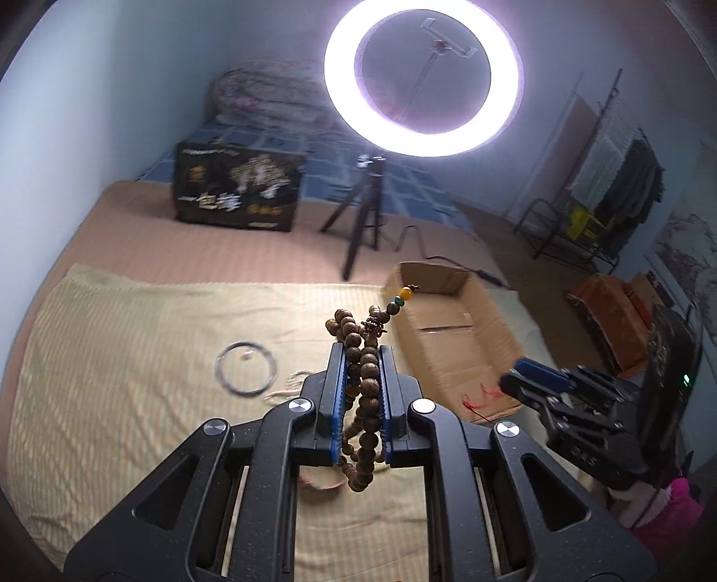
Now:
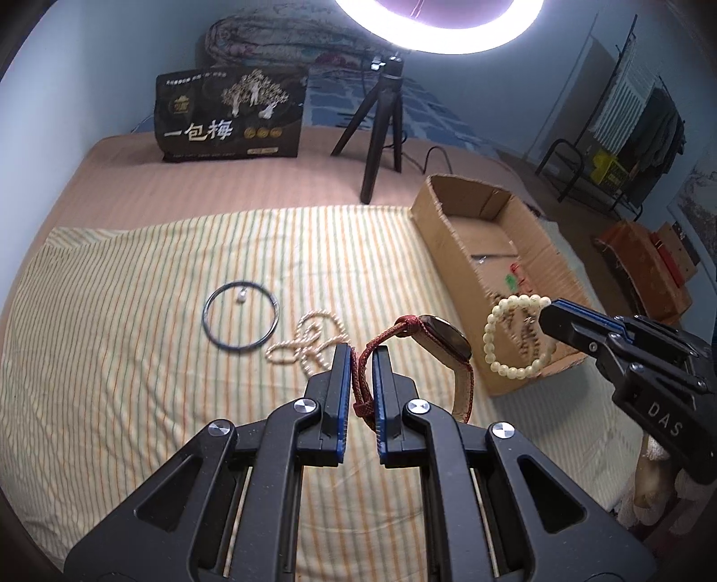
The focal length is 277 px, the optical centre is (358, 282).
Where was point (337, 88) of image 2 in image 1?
[329, 153]
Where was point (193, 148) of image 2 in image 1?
[203, 214]
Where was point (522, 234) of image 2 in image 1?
[476, 308]
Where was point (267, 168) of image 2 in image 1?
[266, 241]
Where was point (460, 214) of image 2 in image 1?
[423, 291]
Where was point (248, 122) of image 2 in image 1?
[253, 200]
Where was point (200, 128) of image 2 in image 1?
[210, 198]
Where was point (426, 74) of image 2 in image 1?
hidden
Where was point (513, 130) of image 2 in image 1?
[493, 191]
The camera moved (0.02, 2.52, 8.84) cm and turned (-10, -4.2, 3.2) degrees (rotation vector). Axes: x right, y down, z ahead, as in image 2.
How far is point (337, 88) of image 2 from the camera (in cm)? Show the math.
Match in image 1: (329, 153)
Lens distortion: too large to triangulate
Depth by eye ~ 75.4 cm
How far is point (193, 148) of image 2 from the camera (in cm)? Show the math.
Match in image 1: (203, 214)
Lens distortion: too large to triangulate
Depth by eye ~ 33.3 cm
